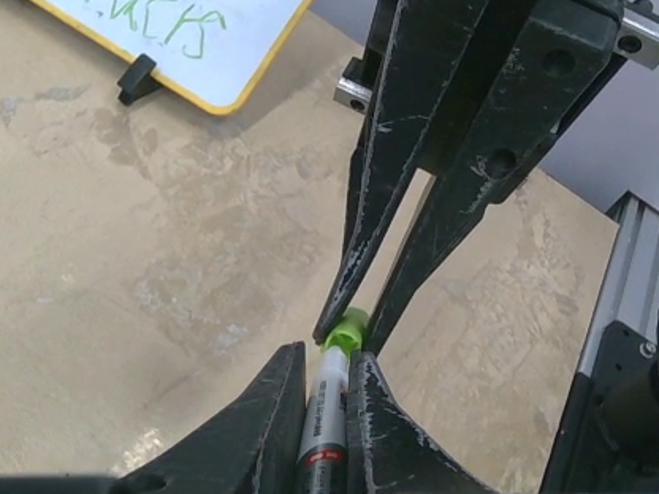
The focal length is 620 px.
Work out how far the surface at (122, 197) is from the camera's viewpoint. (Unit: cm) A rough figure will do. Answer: 43
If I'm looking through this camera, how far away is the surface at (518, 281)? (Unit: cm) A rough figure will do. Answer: 52
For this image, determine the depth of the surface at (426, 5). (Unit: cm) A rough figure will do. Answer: 16
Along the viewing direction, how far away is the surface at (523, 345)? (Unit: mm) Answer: 476
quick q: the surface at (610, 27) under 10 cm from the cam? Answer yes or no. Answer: no
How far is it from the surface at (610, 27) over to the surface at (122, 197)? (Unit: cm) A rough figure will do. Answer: 35
